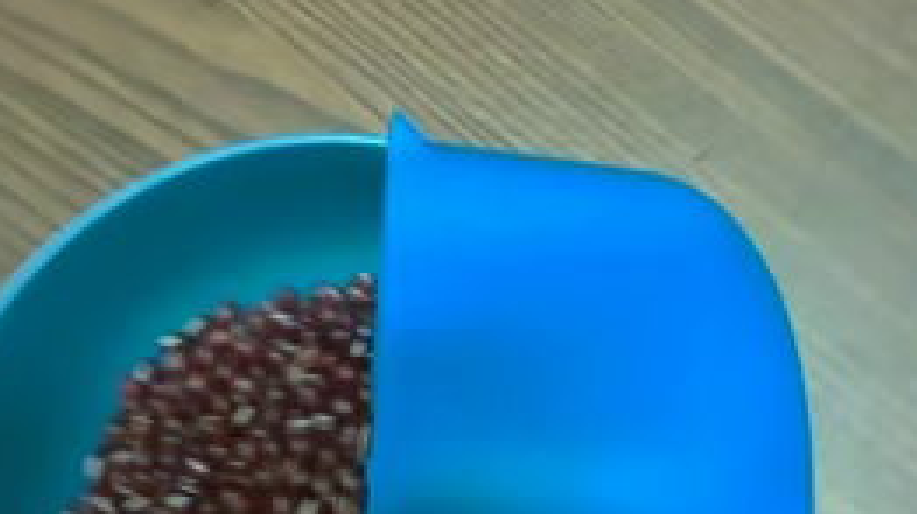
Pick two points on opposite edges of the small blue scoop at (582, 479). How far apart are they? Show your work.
Actual size ≈ 4.1 cm
Opposite edges: (372, 467), (809, 493)
Size in the image = √((809 - 372)² + (493 - 467)²) = 438 px
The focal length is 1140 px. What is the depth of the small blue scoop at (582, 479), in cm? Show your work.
Distance = focal length × actual size / size in the image = 1140 × 4.1 / 438 = 10.7 cm
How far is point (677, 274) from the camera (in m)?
0.109
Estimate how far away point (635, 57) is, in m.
0.346
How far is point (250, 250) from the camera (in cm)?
26.9
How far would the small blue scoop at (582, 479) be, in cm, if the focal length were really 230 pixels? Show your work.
Distance = focal length × actual size / size in the image = 230 × 4.1 / 438 = 2.2 cm
